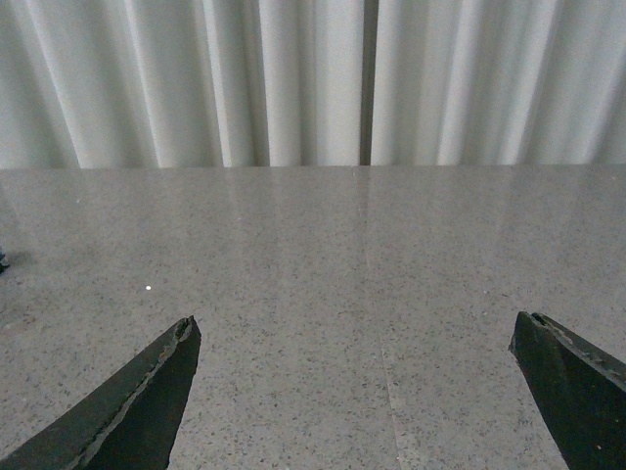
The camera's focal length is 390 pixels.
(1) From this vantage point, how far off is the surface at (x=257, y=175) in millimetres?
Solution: Roughly 658 millimeters from the viewpoint.
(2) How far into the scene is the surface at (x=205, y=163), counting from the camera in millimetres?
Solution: Looks like 748 millimeters.
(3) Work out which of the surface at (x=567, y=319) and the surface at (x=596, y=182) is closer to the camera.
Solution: Closer: the surface at (x=567, y=319)
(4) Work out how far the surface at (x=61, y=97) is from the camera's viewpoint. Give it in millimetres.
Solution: Approximately 646 millimeters.
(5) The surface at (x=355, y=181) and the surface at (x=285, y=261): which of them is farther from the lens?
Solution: My answer is the surface at (x=355, y=181).
